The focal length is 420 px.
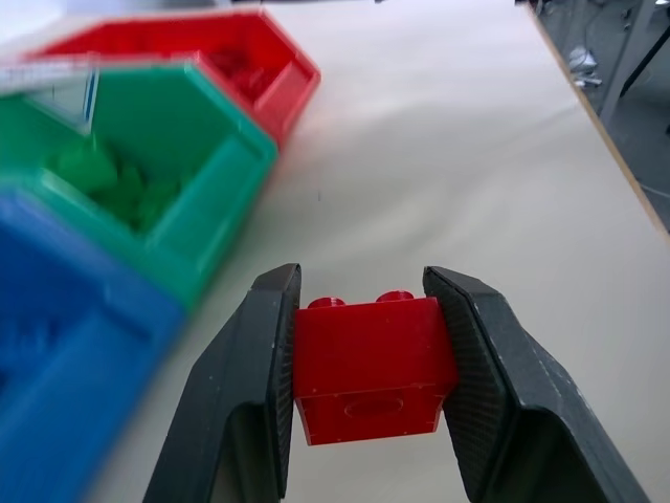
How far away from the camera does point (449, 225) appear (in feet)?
0.738

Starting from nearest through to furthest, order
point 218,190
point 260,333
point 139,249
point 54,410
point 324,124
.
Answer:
point 260,333, point 54,410, point 139,249, point 218,190, point 324,124

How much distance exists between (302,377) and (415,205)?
0.179 metres

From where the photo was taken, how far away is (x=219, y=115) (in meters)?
0.238

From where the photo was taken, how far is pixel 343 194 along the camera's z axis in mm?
261

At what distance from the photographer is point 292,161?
0.986ft

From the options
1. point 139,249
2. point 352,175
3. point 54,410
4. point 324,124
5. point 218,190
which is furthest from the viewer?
point 324,124

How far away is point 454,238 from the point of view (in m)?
0.217

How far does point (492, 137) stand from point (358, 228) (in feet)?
0.446

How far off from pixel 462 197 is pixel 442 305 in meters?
0.171

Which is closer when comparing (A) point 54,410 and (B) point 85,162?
(A) point 54,410

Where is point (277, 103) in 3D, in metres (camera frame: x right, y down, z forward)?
(-0.038, -0.103, 0.282)

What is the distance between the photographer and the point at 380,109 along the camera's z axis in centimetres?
35.1

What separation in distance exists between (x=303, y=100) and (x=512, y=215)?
0.581 ft

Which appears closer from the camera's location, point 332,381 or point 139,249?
point 332,381

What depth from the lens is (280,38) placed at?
32.1cm

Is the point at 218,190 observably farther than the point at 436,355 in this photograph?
Yes

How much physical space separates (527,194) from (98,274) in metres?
0.222

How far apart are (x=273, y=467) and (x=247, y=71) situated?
12.77 inches

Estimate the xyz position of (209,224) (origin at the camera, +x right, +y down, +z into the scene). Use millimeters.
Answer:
(-59, -14, 196)

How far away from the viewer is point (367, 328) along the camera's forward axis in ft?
0.276

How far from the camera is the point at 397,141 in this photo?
30.4 cm

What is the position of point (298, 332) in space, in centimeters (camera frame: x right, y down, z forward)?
(-0.7, 1.6, 8.4)
